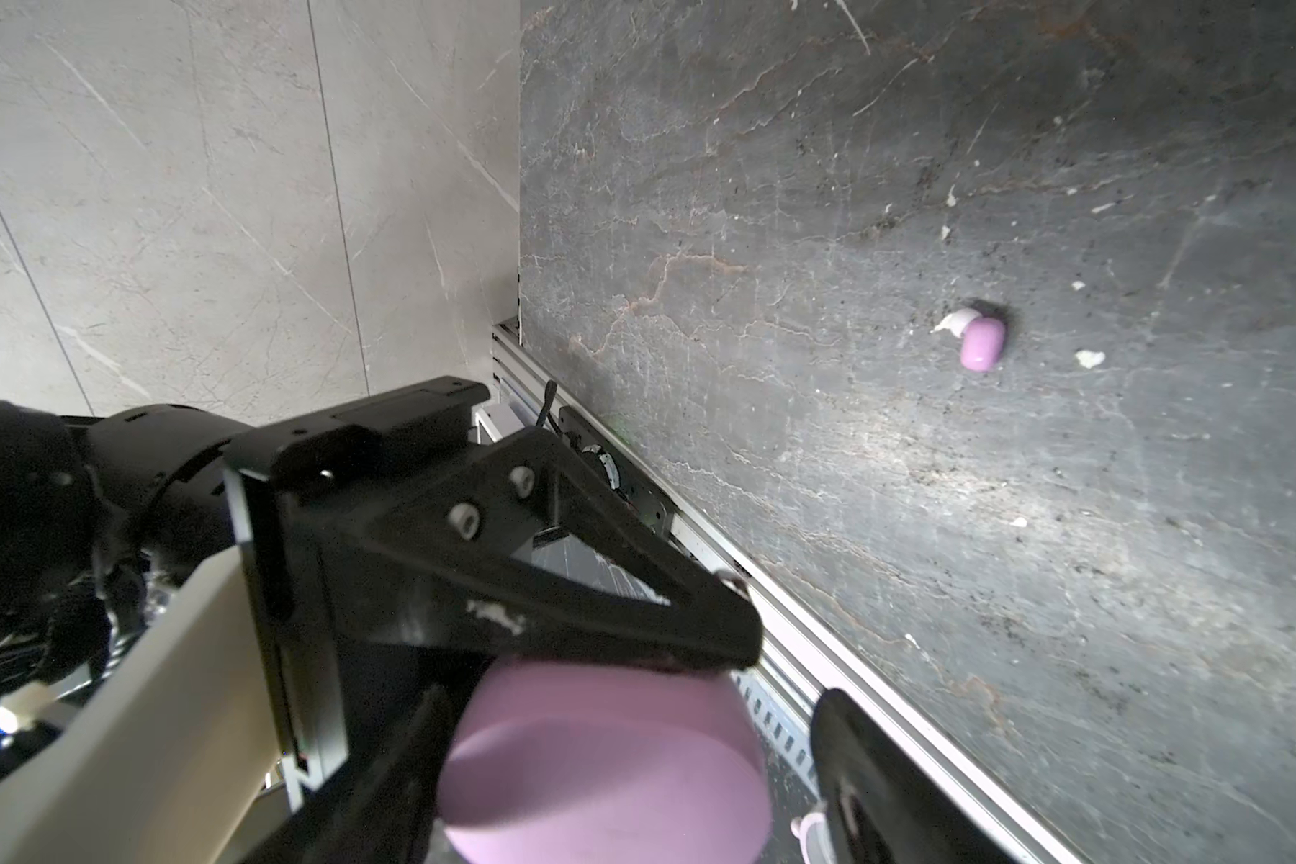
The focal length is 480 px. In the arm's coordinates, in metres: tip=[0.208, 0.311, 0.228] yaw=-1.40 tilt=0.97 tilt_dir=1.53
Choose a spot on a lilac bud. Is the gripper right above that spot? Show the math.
Lilac bud: at (981, 348)
Going straight down, the gripper lands at: (627, 709)
Gap right in the image ≈ -0.020 m (measured parallel to the ground, though from here the point appears right of the landing spot)
Gap up in the image ≈ 0.048 m
Image right, in the arm's axes = (cos(yaw), sin(yaw)) = (cos(-1.40), sin(-1.40)) = (0.170, -0.985)
Image up, in the arm's axes = (-sin(yaw), cos(yaw)) = (0.985, 0.170)
Move = gap right × image right + gap up × image up = -0.020 × (0.170, -0.985) + 0.048 × (0.985, 0.170) = (0.044, 0.028) m
New position = tip + move = (0.208, 0.311) + (0.044, 0.028) = (0.252, 0.339) m
Distance to move = √(0.044² + 0.028²) = 0.052 m
Lined up (within 0.02 m)? 0.052 ≥ 0.02, so no
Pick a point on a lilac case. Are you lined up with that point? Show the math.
Lilac case: at (608, 770)
Going straight down, the gripper lands at: (627, 709)
Gap right in the image ≈ 0.011 m (measured parallel to the ground, though from here the point appears left of the landing spot)
Gap up in the image ≈ 0.003 m
Image right, in the arm's axes = (cos(yaw), sin(yaw)) = (cos(-1.40), sin(-1.40)) = (0.170, -0.985)
Image up, in the arm's axes = (-sin(yaw), cos(yaw)) = (0.985, 0.170)
Move = gap right × image right + gap up × image up = 0.011 × (0.170, -0.985) + 0.003 × (0.985, 0.170) = (0.005, -0.010) m
New position = tip + move = (0.208, 0.311) + (0.005, -0.010) = (0.213, 0.301) m
Distance to move = √(0.005² + (-0.010)²) = 0.011 m
Lined up (within 0.02 m)? 0.011 < 0.02, so yes
